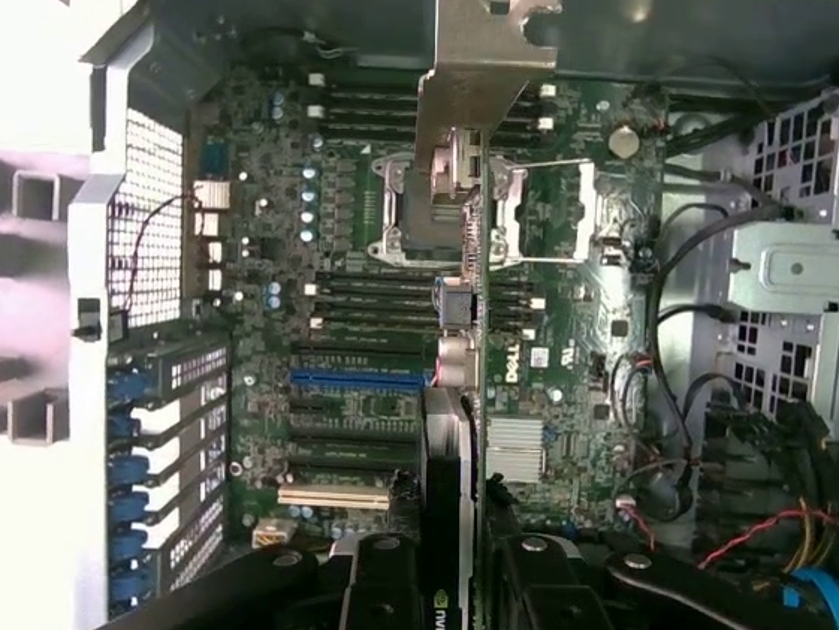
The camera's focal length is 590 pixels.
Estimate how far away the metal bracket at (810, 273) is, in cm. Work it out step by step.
Actual size ≈ 4.7 cm
Endpoints: (807, 313), (814, 225)
Apparent size = sqrt((814 - 807)^2 + (313 - 225)^2) = 88 px
Distance = focal length * actual size / apparent size = 590 * 4.7 / 88 = 31.5 cm
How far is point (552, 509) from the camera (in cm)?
41.0
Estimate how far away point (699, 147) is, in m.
0.40
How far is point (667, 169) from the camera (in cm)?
39.7
